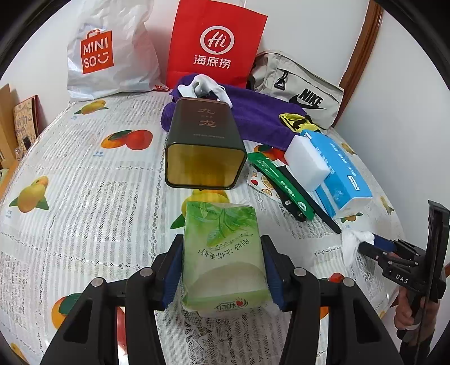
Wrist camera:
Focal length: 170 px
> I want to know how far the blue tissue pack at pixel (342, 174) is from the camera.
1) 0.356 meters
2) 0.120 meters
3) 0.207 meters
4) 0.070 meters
3) 0.207 meters
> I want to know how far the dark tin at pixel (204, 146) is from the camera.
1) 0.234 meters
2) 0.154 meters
2) 0.154 meters
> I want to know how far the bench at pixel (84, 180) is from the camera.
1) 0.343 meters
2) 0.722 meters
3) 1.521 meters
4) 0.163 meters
4) 0.163 meters
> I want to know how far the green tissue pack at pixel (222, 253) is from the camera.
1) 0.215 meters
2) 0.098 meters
2) 0.098 meters
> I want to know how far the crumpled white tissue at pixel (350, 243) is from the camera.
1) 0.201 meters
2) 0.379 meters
1) 0.201 meters
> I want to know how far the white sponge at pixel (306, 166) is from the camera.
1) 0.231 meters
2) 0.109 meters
1) 0.231 meters
